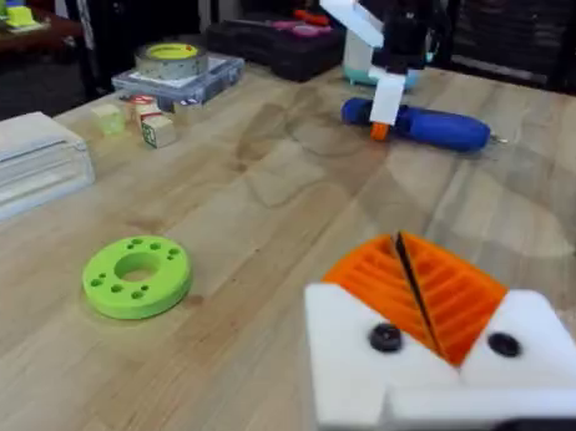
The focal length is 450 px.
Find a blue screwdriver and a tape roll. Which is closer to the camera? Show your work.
Blue screwdriver: pixel (453, 131), depth ≈ 60.6 cm
Tape roll: pixel (170, 61), depth ≈ 68.7 cm
Compare the depths: 60.6 < 68.7
Closer to the camera: blue screwdriver
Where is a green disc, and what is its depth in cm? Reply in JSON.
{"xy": [125, 298], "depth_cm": 35.9}
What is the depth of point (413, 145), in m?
0.64
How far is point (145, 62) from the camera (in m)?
0.70
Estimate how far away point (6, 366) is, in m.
0.33
